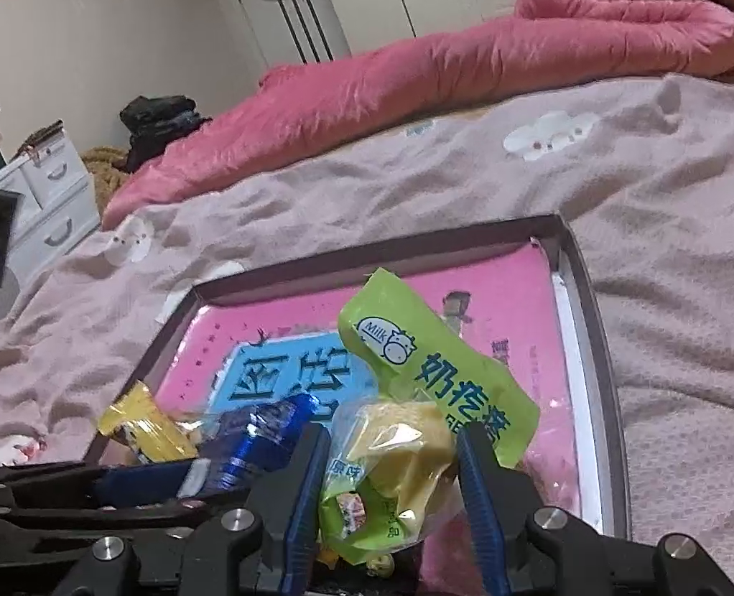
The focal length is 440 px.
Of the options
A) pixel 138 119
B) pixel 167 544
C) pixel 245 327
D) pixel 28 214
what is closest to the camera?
pixel 167 544

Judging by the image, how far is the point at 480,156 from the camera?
0.393m

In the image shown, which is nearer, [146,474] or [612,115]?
[146,474]

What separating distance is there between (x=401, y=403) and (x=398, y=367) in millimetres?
14

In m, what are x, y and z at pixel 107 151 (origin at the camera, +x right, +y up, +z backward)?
(-1.120, 0.639, -1.585)

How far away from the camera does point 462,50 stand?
59.4 cm

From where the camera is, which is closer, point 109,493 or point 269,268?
point 109,493

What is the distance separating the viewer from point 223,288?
0.362 meters

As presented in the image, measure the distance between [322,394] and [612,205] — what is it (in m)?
0.228

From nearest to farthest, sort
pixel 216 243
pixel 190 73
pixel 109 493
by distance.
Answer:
1. pixel 109 493
2. pixel 216 243
3. pixel 190 73

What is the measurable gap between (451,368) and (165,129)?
2215 millimetres

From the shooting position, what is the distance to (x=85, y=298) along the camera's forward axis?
0.503 meters

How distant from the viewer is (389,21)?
2185mm

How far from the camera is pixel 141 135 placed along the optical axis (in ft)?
6.000

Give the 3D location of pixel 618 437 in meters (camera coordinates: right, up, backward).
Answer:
(0.090, -0.050, -0.134)

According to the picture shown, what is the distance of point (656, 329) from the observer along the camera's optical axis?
0.605 ft

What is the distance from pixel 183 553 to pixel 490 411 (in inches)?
3.86

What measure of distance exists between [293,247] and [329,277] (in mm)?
83

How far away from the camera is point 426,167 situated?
39.3 cm

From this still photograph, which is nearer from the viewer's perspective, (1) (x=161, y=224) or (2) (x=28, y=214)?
(1) (x=161, y=224)

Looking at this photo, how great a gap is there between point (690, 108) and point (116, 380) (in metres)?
0.617

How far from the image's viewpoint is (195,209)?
535mm

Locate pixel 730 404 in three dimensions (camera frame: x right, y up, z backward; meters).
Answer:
(0.163, -0.046, -0.144)
